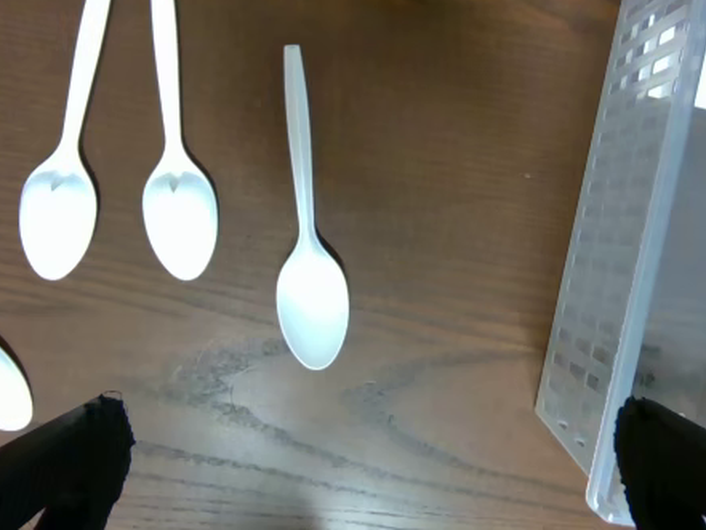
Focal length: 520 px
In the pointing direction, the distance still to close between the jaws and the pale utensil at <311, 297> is 0.167 m.
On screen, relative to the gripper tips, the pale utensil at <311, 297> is higher.
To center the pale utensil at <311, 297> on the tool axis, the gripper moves 0.030 m left and 0.077 m down.
